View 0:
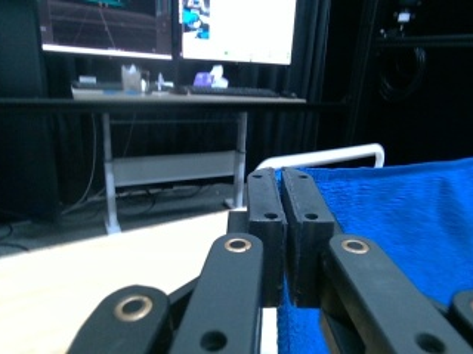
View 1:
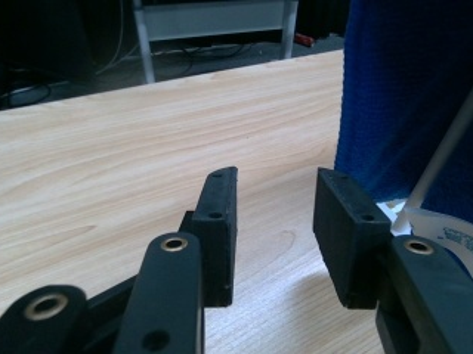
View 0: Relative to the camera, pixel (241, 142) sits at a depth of 1.87 meters.
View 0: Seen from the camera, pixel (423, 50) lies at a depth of 1.29 meters.
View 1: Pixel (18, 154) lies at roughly 0.26 meters from the camera.
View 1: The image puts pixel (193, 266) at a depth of 0.06 meters.
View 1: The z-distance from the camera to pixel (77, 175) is 0.25 meters.
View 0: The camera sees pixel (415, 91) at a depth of 1.35 meters.
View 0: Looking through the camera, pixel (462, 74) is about 1.18 meters away.
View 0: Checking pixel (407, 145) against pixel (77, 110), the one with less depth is pixel (77, 110).
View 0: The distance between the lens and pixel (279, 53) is 1.73 meters.
